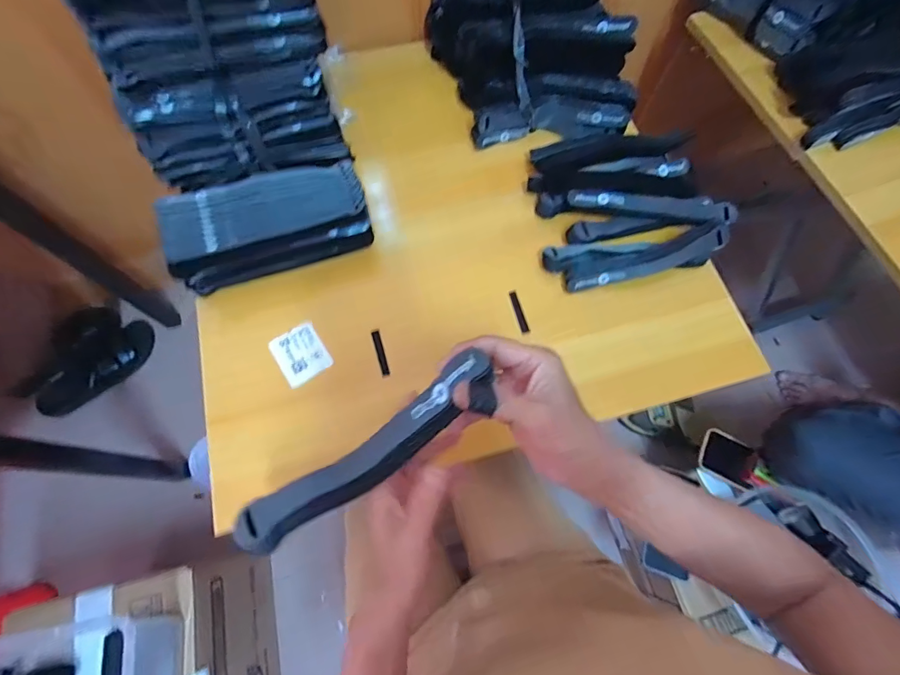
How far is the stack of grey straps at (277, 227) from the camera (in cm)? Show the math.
Edge pixels: (163, 251), (367, 202)
True size ~ 22.7 cm
Size in pixels = sqrt((367 - 163)**2 + (251 - 202)**2) = 210 px
Focal length ~ 430 px
Distance = focal length * true size / size in pixels = 430 * 22.7 / 210 = 46.5 cm
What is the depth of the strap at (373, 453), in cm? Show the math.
Edge pixels: (233, 537), (493, 372)
True size ~ 19.8 cm
Size in pixels = sqrt((493 - 233)**2 + (537 - 372)**2) = 308 px
Distance = focal length * true size / size in pixels = 430 * 19.8 / 308 = 27.6 cm
